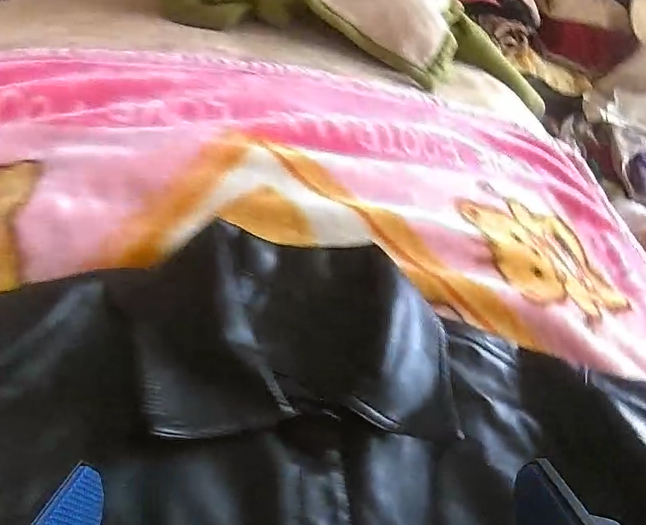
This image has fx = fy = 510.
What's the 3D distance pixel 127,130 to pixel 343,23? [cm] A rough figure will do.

Around 45cm.

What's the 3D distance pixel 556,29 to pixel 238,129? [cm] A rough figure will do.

Around 144cm.

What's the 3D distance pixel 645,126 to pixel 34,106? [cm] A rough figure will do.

Around 179cm.

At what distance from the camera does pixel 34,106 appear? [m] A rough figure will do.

Around 0.40m.

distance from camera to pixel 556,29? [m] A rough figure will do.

Around 1.42m.

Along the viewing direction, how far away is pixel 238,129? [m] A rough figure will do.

Around 0.46m.

